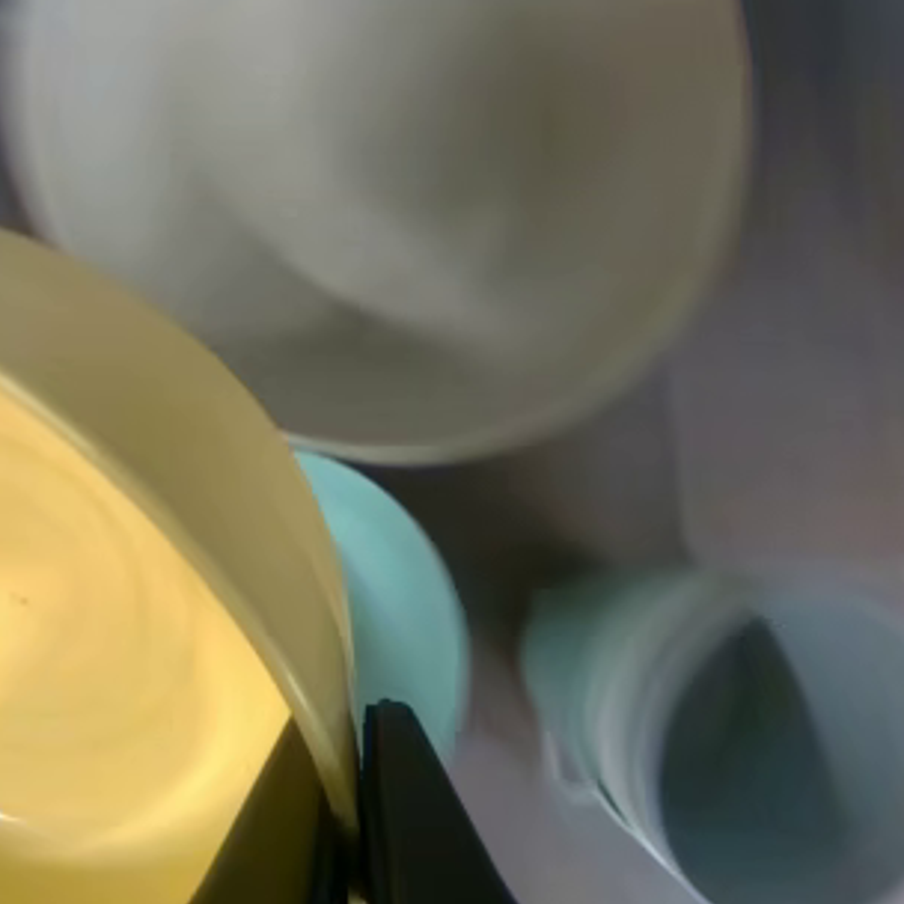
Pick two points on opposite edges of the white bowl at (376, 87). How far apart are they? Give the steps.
Actual size ≈ 20.0 cm
Edges: (13, 169), (744, 169)
Apparent size = 744 − 13 = 731 px
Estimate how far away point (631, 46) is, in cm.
29.2
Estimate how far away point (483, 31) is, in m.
0.31
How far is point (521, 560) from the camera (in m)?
0.34
